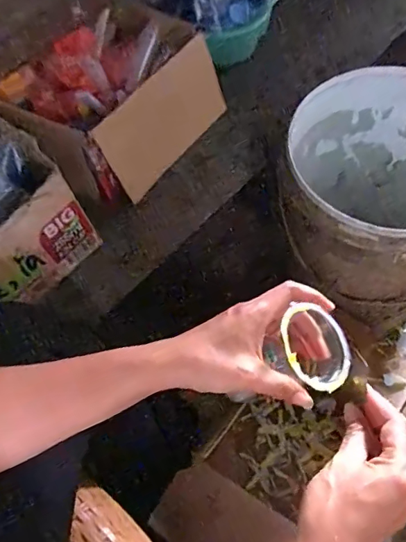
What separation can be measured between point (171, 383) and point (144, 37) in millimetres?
560

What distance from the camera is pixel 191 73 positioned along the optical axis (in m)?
0.74

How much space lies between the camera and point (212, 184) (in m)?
0.76

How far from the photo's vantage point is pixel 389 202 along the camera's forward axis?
0.89m

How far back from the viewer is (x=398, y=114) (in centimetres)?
79.4

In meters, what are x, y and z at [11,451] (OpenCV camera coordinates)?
(-0.147, 0.142, 0.375)

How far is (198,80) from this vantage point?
29.69 inches

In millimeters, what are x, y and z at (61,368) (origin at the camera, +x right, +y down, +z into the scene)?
(-109, 79, 385)

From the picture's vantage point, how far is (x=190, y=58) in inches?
28.36

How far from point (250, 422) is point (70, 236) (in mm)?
435

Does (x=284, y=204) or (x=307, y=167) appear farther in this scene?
(x=307, y=167)

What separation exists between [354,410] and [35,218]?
1.381ft

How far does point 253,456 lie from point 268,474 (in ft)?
0.13

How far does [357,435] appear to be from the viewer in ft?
1.07

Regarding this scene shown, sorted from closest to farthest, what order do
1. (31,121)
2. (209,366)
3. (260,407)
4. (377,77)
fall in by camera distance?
(209,366)
(31,121)
(377,77)
(260,407)

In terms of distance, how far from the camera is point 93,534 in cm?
48.6

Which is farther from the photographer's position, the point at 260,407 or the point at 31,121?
the point at 260,407

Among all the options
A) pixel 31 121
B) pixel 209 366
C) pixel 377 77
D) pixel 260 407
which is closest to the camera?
pixel 209 366

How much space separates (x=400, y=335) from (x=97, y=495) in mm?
632

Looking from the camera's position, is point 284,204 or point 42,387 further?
point 284,204

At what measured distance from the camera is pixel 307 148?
802 millimetres

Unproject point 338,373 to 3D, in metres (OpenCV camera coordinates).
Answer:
(0.111, 0.084, 0.372)

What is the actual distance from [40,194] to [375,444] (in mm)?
448
